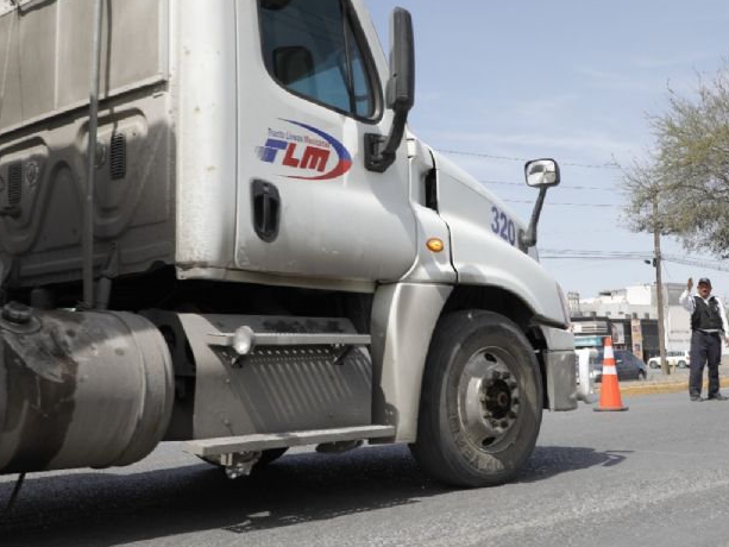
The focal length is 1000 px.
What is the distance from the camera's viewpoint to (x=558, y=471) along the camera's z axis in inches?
243

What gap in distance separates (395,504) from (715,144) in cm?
2290

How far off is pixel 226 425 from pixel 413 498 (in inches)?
54.1

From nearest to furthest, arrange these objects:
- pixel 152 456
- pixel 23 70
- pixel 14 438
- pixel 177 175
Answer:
pixel 14 438
pixel 177 175
pixel 23 70
pixel 152 456

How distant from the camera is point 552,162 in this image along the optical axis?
6285 mm

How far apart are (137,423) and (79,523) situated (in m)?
1.09

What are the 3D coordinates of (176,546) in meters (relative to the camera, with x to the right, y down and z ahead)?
(-0.77, 1.12, 4.22)

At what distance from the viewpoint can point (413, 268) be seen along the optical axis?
5.23 m

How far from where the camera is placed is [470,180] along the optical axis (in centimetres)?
591

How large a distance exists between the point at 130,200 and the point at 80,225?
0.37 meters

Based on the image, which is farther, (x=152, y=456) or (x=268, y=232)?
(x=152, y=456)

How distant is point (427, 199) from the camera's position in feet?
18.1

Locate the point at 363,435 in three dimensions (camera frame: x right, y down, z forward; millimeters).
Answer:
(-4, 773, 4812)

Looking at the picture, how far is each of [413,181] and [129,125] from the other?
154 cm

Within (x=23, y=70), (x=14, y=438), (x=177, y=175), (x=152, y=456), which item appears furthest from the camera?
(x=152, y=456)

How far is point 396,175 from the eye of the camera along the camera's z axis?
5.28 metres

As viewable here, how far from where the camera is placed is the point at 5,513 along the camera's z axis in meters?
5.21

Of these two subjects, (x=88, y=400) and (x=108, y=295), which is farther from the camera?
(x=108, y=295)

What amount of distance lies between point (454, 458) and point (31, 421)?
231 centimetres

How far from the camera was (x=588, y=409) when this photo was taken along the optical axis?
1227 cm

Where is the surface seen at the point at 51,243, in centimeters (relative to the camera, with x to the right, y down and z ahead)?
(-152, -15, 504)

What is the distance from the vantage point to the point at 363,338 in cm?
494

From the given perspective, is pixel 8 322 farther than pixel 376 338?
No
